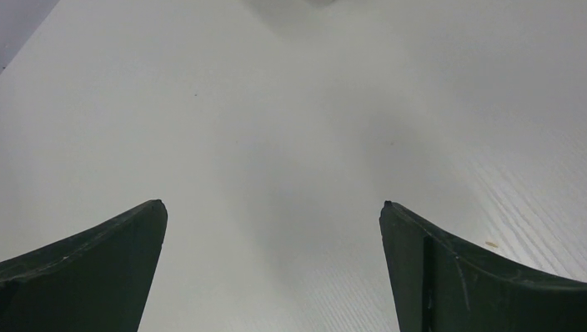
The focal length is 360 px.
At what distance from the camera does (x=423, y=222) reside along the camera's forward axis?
0.12 m

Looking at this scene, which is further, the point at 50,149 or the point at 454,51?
the point at 50,149

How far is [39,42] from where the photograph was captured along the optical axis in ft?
1.60

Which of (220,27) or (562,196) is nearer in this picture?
(562,196)

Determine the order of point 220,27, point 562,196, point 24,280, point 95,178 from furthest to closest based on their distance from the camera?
1. point 95,178
2. point 220,27
3. point 562,196
4. point 24,280

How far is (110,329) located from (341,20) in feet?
0.93

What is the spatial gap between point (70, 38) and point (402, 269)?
51.6 centimetres

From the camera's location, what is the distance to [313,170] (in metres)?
0.30

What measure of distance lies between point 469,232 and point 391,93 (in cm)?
11.7

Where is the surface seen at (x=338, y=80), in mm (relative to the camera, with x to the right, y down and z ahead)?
(37, -72, 302)

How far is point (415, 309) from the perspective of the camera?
107 millimetres

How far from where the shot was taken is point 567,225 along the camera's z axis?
0.753 feet

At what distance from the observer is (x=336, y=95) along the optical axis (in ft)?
0.99

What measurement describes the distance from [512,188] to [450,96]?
0.08m

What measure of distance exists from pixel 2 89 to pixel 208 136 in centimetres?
39.3

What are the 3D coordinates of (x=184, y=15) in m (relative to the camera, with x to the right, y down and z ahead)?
(-0.118, -0.163, 0.382)

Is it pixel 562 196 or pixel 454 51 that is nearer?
pixel 562 196

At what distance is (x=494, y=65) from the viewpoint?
256mm

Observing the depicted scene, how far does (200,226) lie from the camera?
343mm

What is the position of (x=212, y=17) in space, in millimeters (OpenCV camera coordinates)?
(-84, -154, 366)

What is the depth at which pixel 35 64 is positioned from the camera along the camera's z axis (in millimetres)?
487

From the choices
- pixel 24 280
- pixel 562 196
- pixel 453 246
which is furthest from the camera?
pixel 562 196

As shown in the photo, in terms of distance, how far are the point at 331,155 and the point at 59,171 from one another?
356 mm
